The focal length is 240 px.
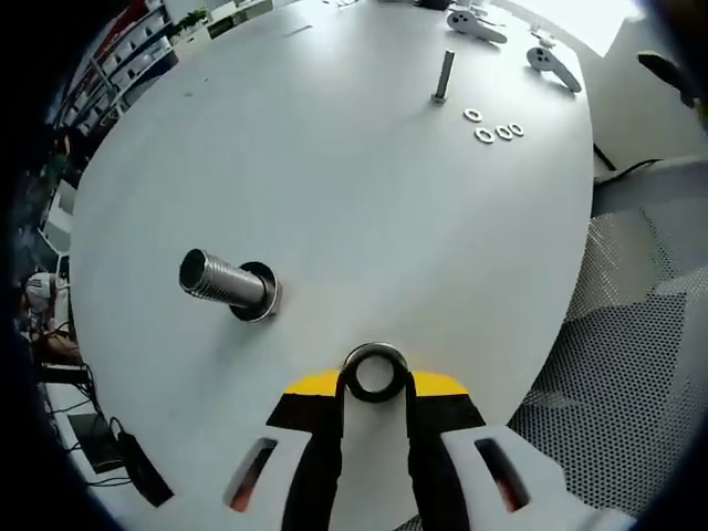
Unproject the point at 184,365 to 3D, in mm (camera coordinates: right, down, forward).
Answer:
(-141, 73, 122)

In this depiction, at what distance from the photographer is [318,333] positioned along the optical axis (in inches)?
5.10

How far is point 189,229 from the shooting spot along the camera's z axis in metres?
0.149

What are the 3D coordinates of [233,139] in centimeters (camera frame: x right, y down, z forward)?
(-13.5, -12.6, 17.3)

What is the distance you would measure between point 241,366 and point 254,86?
0.310m

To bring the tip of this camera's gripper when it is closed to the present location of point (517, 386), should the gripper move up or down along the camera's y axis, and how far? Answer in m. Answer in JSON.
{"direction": "down", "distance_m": 0.027}

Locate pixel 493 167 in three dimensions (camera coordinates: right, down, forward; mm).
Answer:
(99, -82, 160)

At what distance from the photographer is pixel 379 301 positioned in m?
0.134

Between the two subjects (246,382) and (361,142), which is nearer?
(246,382)

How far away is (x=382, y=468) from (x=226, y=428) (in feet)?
0.359

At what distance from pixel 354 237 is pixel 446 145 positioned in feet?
0.359

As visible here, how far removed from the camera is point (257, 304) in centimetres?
11.6

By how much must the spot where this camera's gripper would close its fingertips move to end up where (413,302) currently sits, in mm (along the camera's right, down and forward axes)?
(26, -31, 9)

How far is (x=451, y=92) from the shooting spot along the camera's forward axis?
0.188 m

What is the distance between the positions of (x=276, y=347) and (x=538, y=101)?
0.410 meters

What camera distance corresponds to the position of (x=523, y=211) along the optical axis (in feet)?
0.490

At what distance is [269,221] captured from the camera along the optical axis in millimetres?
148

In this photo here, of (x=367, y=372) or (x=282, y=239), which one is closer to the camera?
(x=367, y=372)

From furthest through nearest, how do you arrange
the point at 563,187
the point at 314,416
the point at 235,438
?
the point at 563,187 > the point at 235,438 > the point at 314,416

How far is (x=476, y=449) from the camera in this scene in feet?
0.149

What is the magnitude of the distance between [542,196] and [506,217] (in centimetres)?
5.4

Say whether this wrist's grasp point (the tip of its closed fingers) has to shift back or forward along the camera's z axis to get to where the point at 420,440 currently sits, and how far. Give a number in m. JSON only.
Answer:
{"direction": "back", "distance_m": 0.068}

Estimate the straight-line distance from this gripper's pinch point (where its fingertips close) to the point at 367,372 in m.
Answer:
0.009

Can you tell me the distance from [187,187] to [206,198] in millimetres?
39

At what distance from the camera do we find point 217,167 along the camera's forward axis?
0.165 m

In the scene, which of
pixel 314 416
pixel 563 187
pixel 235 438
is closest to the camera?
pixel 314 416

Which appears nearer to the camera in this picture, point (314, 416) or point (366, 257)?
point (314, 416)
